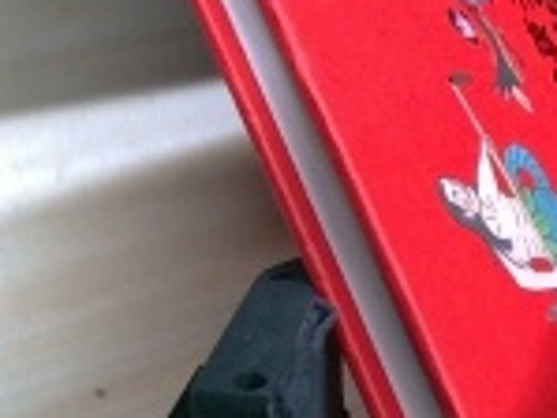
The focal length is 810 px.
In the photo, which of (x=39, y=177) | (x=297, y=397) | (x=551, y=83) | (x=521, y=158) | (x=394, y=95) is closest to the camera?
(x=297, y=397)

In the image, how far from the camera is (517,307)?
103 millimetres

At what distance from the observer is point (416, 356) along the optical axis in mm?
89

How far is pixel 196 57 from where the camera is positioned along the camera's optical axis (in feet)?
0.808

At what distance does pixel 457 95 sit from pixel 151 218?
102 millimetres

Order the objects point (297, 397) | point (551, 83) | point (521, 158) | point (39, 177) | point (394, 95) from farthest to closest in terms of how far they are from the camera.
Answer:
point (39, 177), point (551, 83), point (521, 158), point (394, 95), point (297, 397)

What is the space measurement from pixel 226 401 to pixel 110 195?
14.6 cm

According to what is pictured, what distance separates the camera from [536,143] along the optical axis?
0.500ft

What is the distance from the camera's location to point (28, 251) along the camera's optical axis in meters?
0.201

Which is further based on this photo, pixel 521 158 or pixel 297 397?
pixel 521 158

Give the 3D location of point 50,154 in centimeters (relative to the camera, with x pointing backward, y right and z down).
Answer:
(-21.6, -5.4, -1.3)

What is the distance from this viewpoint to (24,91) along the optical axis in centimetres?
22.3

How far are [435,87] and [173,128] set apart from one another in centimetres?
11.4

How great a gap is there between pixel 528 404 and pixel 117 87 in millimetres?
167

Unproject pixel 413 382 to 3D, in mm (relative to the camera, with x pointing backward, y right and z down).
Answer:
(-89, 15, 19)

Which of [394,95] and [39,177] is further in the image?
[39,177]

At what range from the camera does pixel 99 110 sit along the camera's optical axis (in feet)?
0.745

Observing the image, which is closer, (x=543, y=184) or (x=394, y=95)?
(x=394, y=95)

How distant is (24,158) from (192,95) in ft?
0.162

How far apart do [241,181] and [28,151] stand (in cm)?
5.2

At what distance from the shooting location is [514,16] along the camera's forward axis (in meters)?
0.178

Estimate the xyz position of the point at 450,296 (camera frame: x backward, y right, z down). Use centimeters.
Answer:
(-9.3, 2.0, 1.0)

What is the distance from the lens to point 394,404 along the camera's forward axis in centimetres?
8.8
